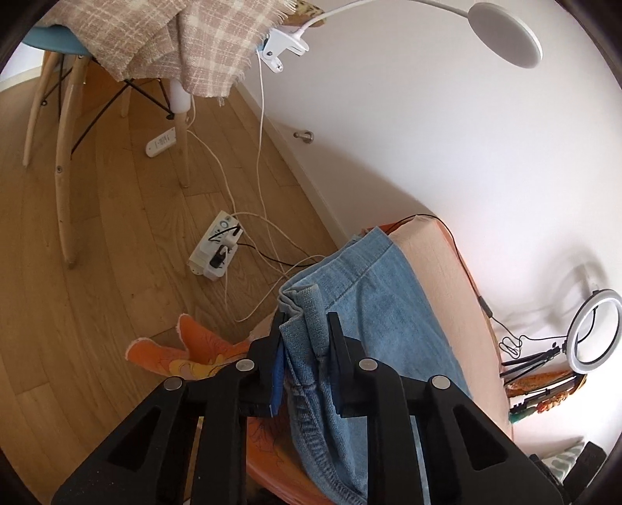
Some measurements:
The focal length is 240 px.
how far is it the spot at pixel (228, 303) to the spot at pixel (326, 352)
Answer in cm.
45.1 centimeters

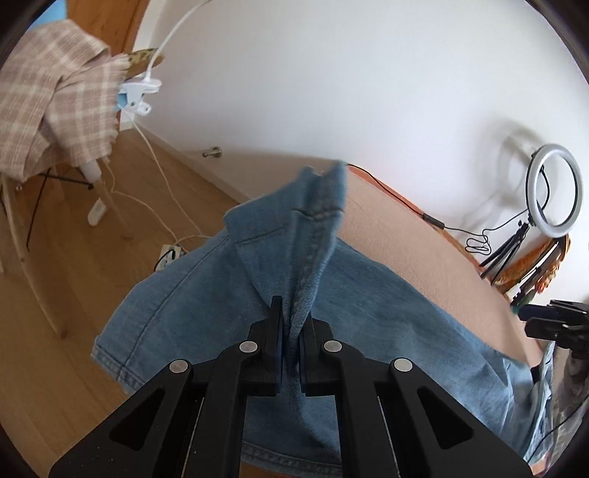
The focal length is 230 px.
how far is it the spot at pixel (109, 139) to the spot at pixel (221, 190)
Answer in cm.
65.1 centimeters

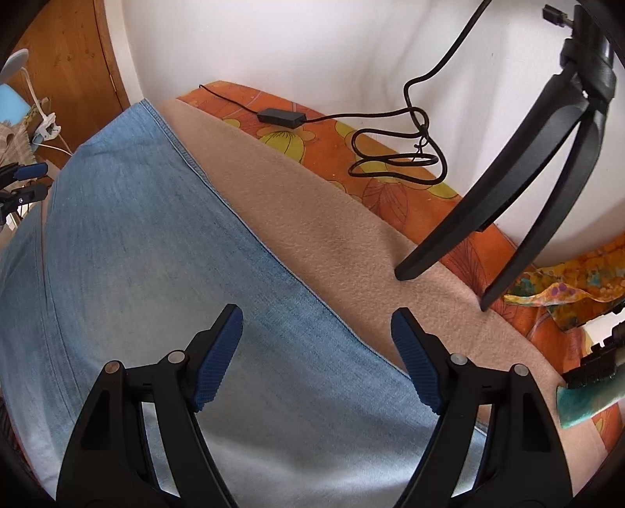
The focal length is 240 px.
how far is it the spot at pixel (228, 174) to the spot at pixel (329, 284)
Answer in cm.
13.7 centimeters

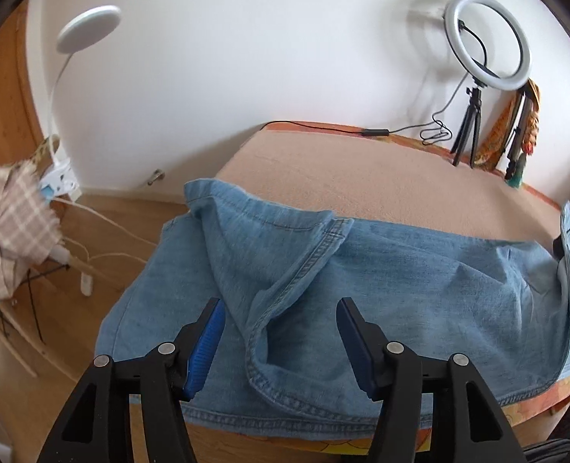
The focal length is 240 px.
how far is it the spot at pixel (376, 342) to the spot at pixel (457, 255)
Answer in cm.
24.2 centimeters

